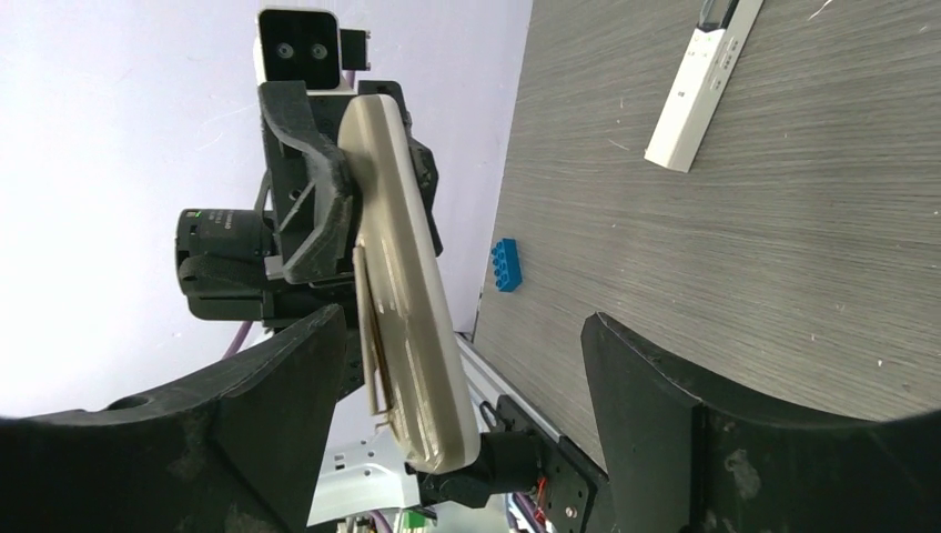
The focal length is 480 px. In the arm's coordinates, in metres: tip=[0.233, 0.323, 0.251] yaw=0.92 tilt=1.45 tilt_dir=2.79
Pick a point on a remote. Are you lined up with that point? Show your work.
Remote: at (405, 289)
Where the gripper would land, going straight down: (463, 322)
Error right in the picture ≈ -0.004 m
Error up in the picture ≈ 0.010 m
Picture right, in the arm's axes = (cos(yaw), sin(yaw)) = (cos(0.92), sin(0.92)) = (0.606, 0.796)
Picture up, in the arm's axes = (-sin(yaw), cos(yaw)) = (-0.796, 0.606)
Move = error right * picture right + error up * picture up = -0.004 * (0.606, 0.796) + 0.010 * (-0.796, 0.606) = (-0.010, 0.003) m
Goal = tip + move = (0.233, 0.323) + (-0.010, 0.003) = (0.223, 0.326) m
Distance to move = sqrt((-0.010)^2 + 0.003^2) = 0.010 m
Lined up (within 0.02 m)? 0.010 < 0.02, so yes
